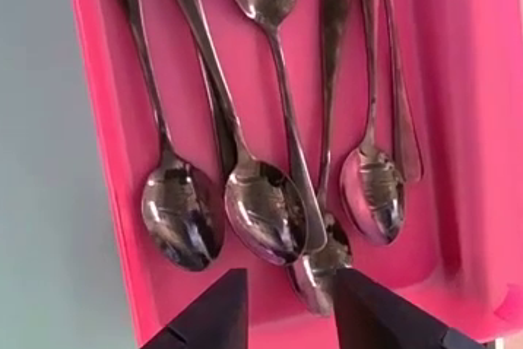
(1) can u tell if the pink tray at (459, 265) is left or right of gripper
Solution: right
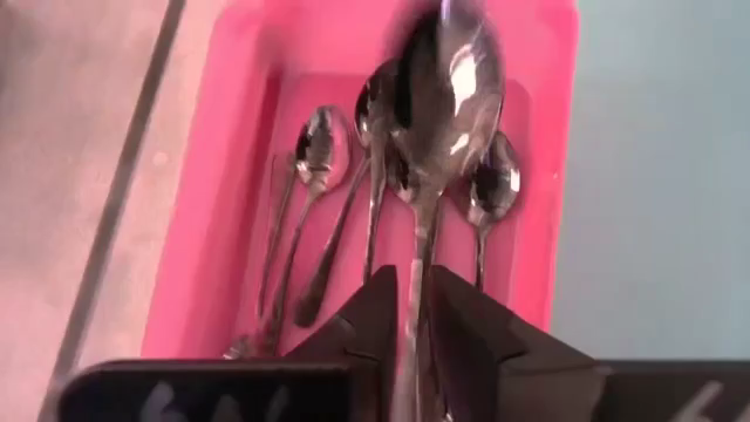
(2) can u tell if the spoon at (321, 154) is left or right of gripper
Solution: left
